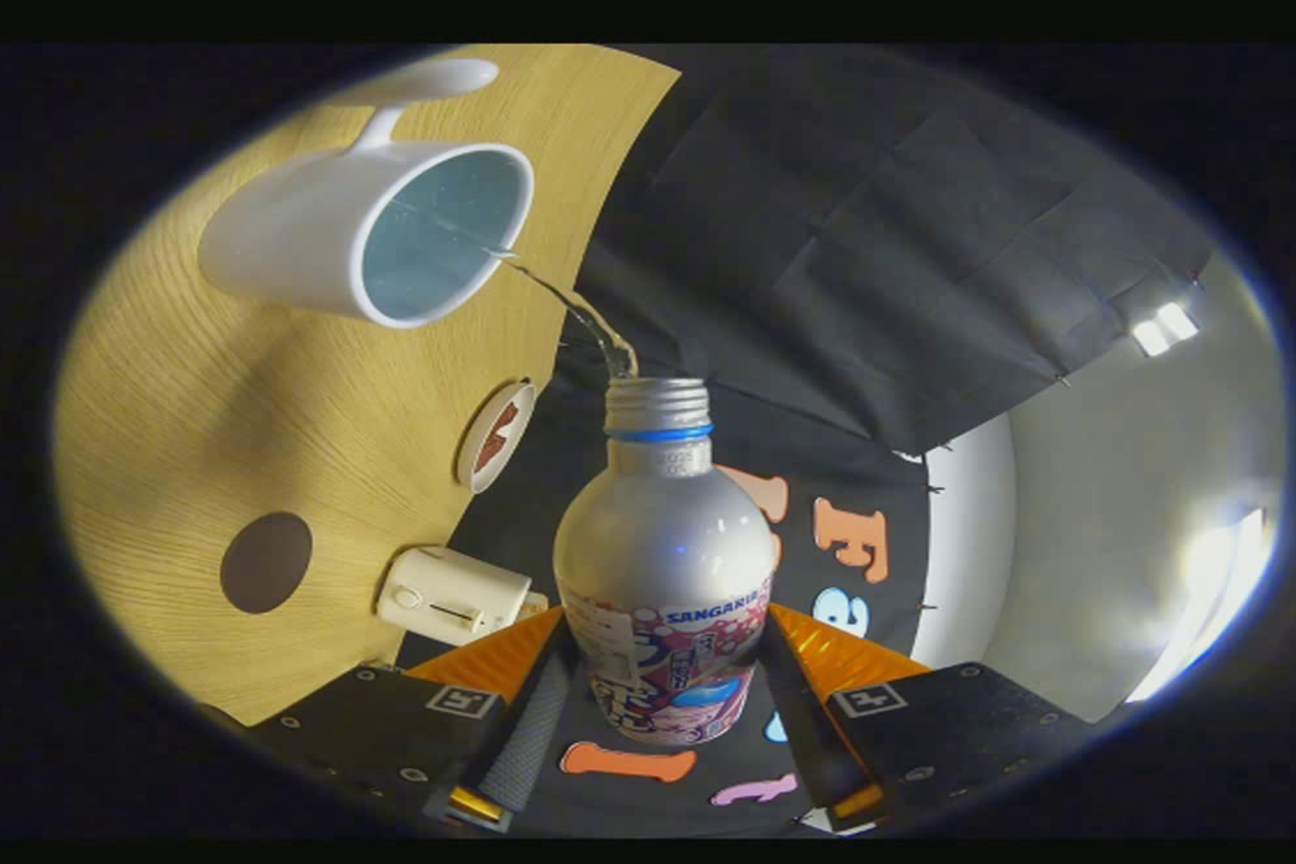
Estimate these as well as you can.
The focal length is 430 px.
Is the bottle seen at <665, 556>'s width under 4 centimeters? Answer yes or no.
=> no
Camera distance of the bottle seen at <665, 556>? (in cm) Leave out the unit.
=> 9.7
